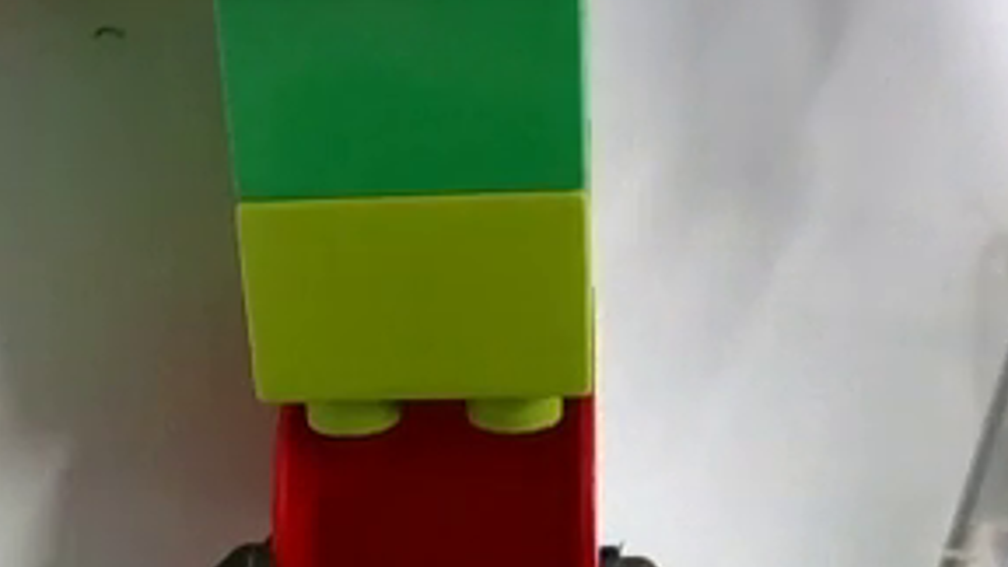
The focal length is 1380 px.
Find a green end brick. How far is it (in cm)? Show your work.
Pixel: (372, 82)
Endpoints: (225, 91), (582, 79)
Size in pixels = sqrt((582 - 225)^2 + (91 - 79)^2) = 357 px
True size ≈ 3.2 cm
Depth = focal length * true size / size in pixels = 1380 * 3.2 / 357 = 12.4 cm
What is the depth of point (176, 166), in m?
0.166
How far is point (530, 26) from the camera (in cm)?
12.2
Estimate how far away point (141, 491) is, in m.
0.161
